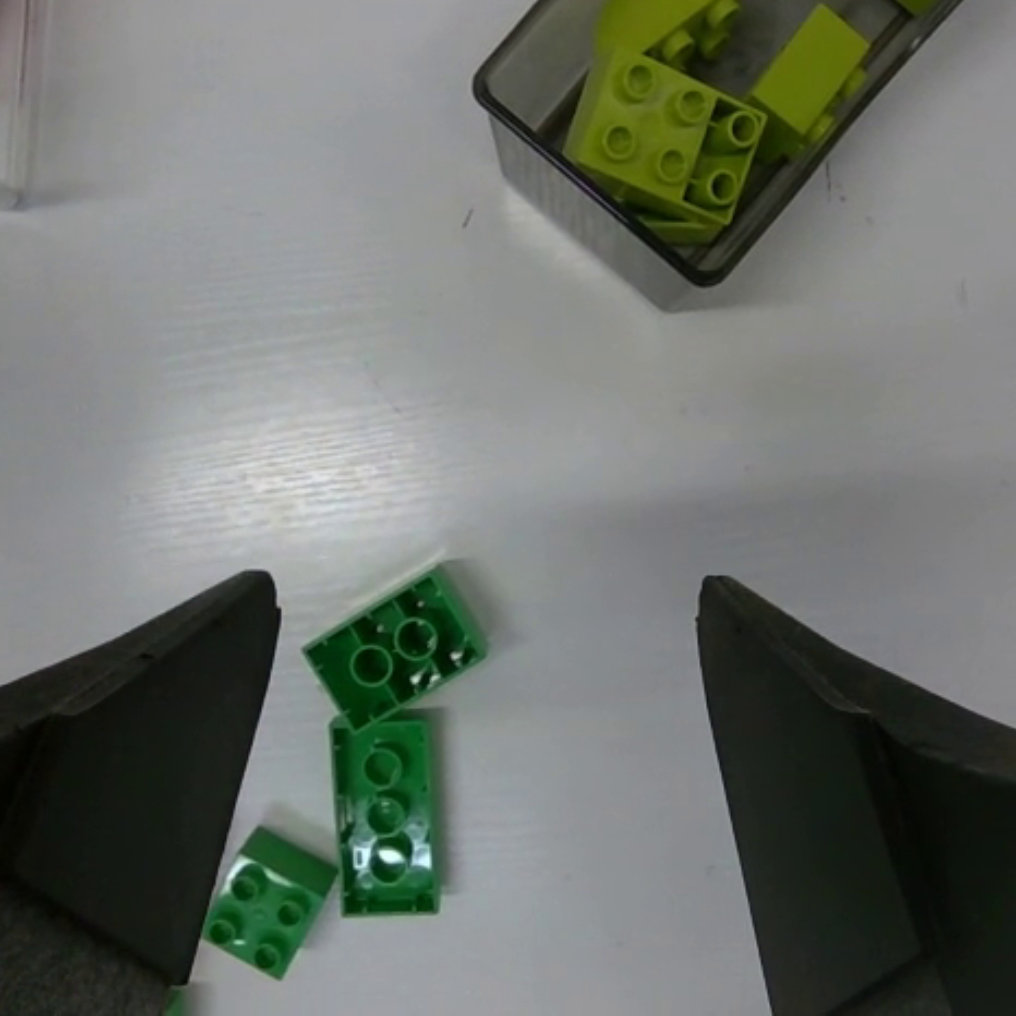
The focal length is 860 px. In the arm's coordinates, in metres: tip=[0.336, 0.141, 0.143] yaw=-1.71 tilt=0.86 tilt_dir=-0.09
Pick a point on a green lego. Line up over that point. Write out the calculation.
Green lego: pixel (262, 916)
Going straight down, the gripper lands at: (526, 540)
Gap right in the image ≈ -0.081 m
Gap up in the image ≈ -0.117 m
Image right, in the arm's axes = (cos(yaw), sin(yaw)) = (cos(-1.71), sin(-1.71)) = (-0.139, -0.990)
Image up, in the arm's axes = (-sin(yaw), cos(yaw)) = (0.990, -0.139)
Move = gap right × image right + gap up × image up = -0.081 × (-0.139, -0.990) + (-0.117) × (0.990, -0.139) = (-0.105, 0.096) m
Goal = tip + move = (0.336, 0.141) + (-0.105, 0.096) = (0.231, 0.237) m
Distance to move = √((-0.105)² + 0.096²) = 0.142 m
Lined up before the move (within 0.02 m)? 0.142 ≥ 0.02, so no
